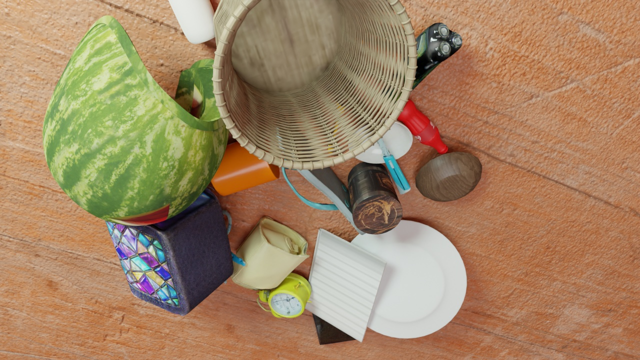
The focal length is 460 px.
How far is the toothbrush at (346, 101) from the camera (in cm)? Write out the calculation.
Edge pixels: (346, 40), (342, 161)
Actual span across the line of sight ≈ 18.8 cm
Span in pixels = √((346 - 342)² + (161 - 40)²) = 121 px
Distance from the camera = focal length · actual span / span in pixels = 460 · 18.8 / 121 = 71.5 cm
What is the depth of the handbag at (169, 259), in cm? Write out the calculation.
Edge pixels: (124, 273), (228, 238)
Actual span across the line of sight ≈ 18.4 cm
Span in pixels = √((228 - 124)² + (273 - 238)²) = 110 px
Distance from the camera = focal length · actual span / span in pixels = 460 · 18.4 / 110 = 76.9 cm
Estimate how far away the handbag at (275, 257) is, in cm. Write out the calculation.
Edge pixels: (289, 227), (243, 287)
Actual span across the line of sight ≈ 14.1 cm
Span in pixels = √((289 - 243)² + (287 - 227)²) = 76 px
Distance from the camera = focal length · actual span / span in pixels = 460 · 14.1 / 76 = 85.3 cm
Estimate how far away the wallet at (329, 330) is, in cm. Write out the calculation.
Edge pixels: (312, 314), (355, 339)
Actual span across the line of sight ≈ 10.8 cm
Span in pixels = √((355 - 312)² + (339 - 314)²) = 50 px
Distance from the camera = focal length · actual span / span in pixels = 460 · 10.8 / 50 = 99.4 cm
